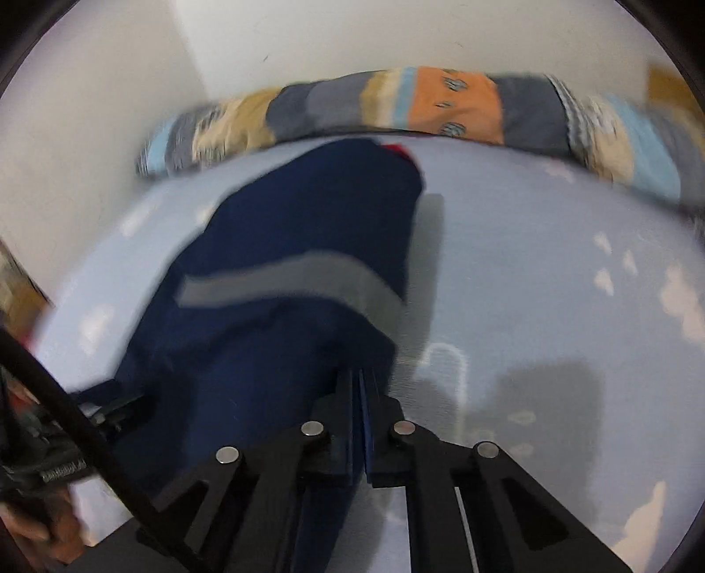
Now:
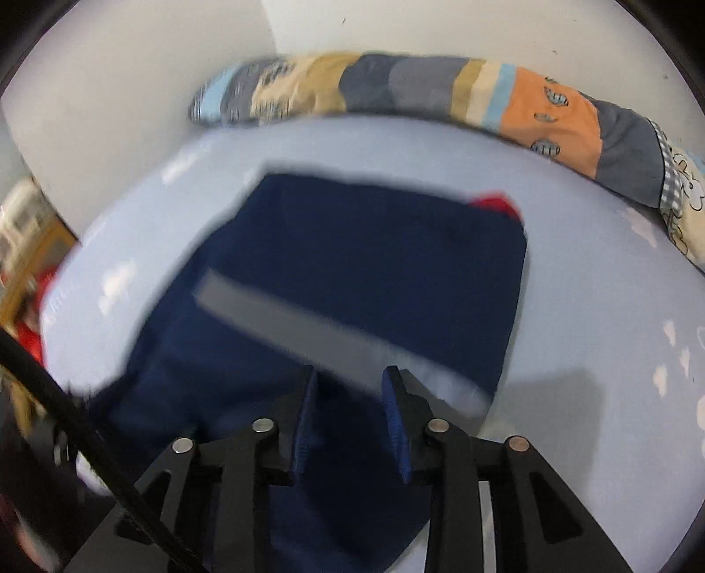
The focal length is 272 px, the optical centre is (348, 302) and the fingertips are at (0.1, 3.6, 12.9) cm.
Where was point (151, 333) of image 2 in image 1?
[138, 345]
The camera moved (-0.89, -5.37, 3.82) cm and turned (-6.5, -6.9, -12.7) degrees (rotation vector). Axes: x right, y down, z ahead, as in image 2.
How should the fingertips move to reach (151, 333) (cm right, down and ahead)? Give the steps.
Same point in image 1: (138, 345)
Lens distortion: too large to triangulate
Depth ≈ 18.3 cm
Right of the camera ≈ -16.5 cm
Down from the camera ≈ 2.6 cm
Offset = (right, down, depth) - fingertips = (-16.5, 2.6, 18.3) - (0.1, 3.6, 12.9) = (-16.6, -1.0, 5.4) cm
Between the fingers? no
